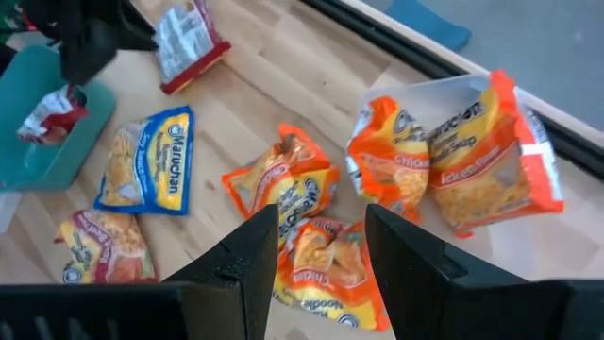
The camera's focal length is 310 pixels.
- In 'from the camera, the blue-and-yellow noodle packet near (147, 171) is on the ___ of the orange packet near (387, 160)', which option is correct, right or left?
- Left
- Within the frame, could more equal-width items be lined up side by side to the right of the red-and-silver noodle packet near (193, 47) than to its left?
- Yes
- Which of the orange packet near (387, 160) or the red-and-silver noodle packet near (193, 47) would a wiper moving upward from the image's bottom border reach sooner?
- The orange packet
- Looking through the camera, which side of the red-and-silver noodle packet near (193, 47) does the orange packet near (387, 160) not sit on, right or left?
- Left
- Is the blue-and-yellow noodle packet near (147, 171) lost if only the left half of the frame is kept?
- No
